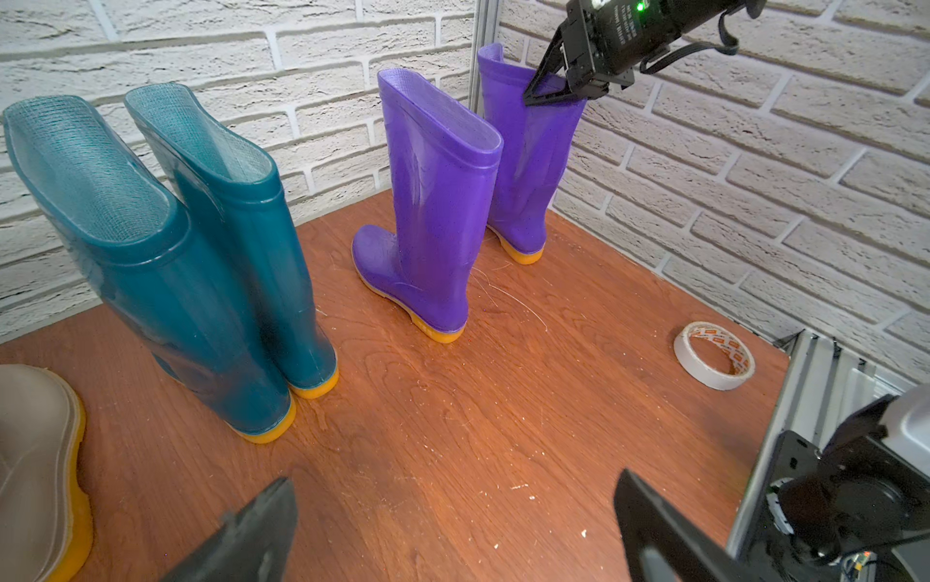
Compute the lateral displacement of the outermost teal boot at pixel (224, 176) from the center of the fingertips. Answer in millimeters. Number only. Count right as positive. -143
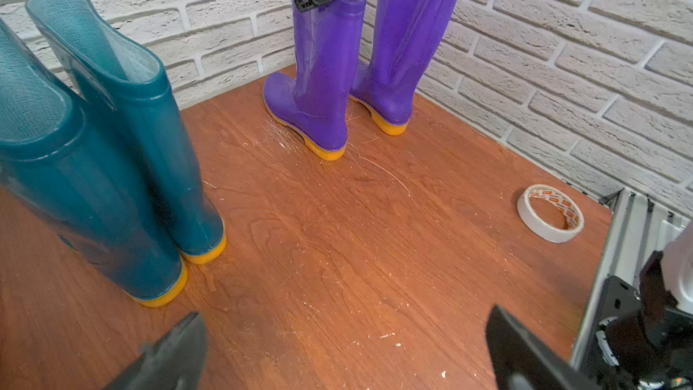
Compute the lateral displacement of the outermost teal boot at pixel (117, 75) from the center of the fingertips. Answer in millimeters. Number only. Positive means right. -165
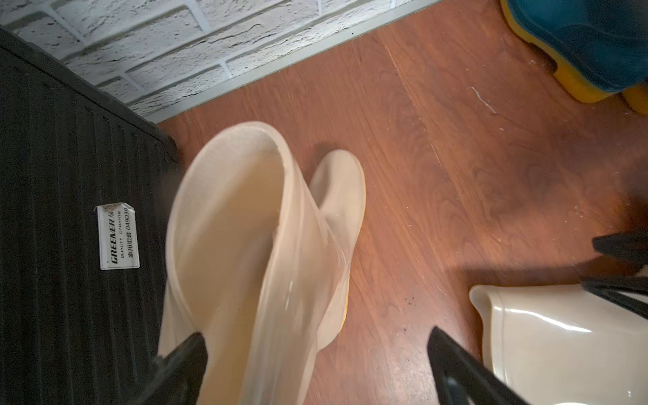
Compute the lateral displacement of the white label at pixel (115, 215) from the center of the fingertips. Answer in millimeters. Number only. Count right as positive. -208
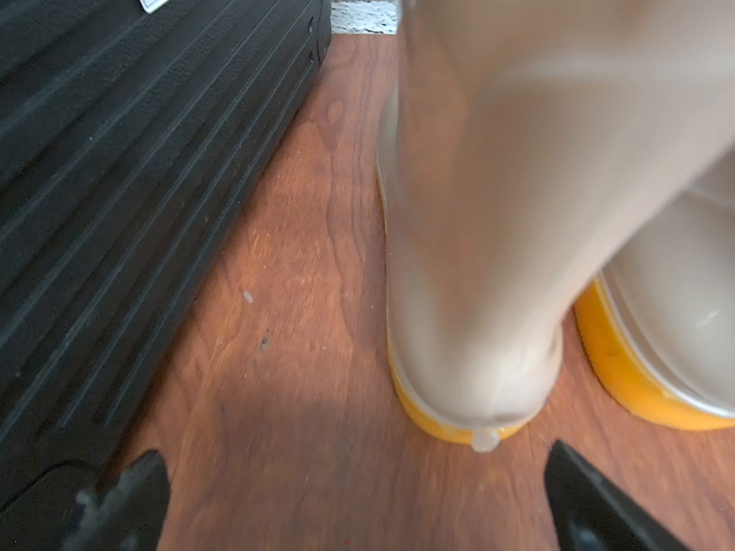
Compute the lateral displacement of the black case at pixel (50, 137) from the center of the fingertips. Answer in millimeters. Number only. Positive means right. -82
